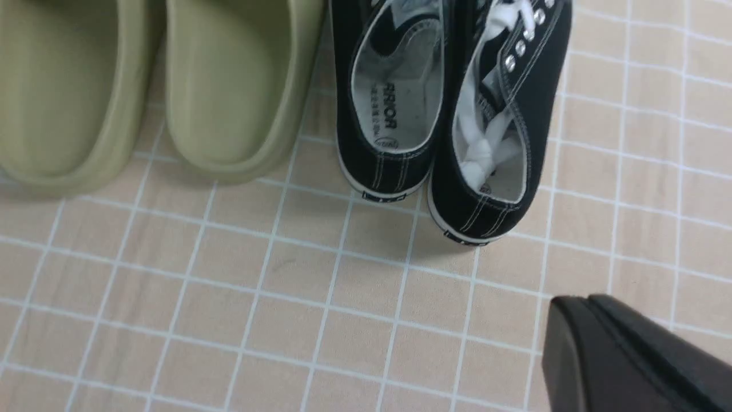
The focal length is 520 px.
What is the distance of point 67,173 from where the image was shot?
13.45 inches

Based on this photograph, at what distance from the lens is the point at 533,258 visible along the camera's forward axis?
0.373 meters

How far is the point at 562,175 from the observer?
38.9cm

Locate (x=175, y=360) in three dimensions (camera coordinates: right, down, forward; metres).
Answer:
(-0.133, 0.096, 0.345)

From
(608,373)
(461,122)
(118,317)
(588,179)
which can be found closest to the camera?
(608,373)

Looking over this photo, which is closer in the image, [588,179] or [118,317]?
[118,317]

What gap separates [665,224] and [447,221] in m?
0.170

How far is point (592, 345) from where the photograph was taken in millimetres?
92

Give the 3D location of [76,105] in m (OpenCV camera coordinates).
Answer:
(-0.212, -0.078, 0.368)

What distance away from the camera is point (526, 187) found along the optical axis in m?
0.303

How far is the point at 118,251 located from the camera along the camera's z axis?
358mm

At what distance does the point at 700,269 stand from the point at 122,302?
407 millimetres

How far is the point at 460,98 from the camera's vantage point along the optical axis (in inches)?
12.37

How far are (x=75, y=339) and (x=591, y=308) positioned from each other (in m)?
0.347

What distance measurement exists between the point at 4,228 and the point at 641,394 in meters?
0.406

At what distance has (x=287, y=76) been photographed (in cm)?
35.3

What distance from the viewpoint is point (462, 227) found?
1.102 feet

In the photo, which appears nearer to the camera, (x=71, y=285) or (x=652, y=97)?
(x=71, y=285)

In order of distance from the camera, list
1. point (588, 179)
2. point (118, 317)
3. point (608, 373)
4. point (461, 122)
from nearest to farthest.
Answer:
point (608, 373), point (461, 122), point (118, 317), point (588, 179)

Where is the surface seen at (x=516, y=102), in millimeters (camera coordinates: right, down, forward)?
(86, -70, 320)

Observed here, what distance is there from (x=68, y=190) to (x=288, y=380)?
19.6cm

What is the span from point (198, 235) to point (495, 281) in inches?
8.33
